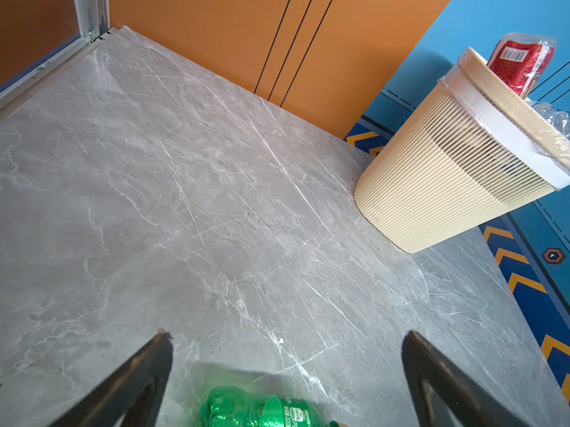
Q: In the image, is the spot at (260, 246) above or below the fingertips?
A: above
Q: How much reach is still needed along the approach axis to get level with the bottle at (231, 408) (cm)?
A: approx. 5.7 cm
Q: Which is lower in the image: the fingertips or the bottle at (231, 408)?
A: the bottle at (231, 408)
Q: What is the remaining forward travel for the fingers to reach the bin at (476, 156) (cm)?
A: approx. 29.4 cm
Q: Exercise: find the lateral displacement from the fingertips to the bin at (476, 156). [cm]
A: right: 29.0 cm
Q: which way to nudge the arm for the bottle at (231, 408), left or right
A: left
